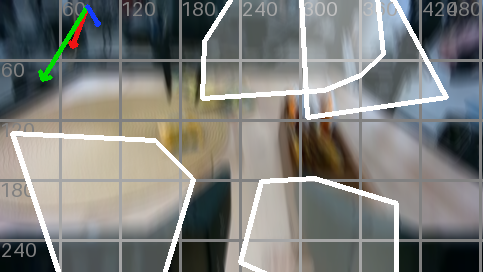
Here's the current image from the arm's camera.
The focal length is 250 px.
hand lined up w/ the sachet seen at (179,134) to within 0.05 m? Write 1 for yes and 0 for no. 0
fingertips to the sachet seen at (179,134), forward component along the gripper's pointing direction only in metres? ~0.206 m
